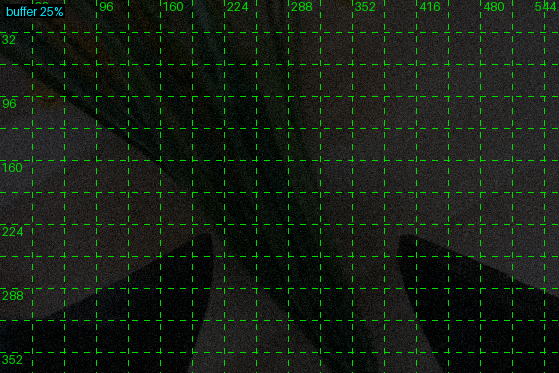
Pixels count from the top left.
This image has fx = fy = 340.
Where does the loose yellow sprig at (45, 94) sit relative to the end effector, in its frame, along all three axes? Left: 8.1 centimeters; up: 4.8 centimeters; forward: 0.8 centimeters
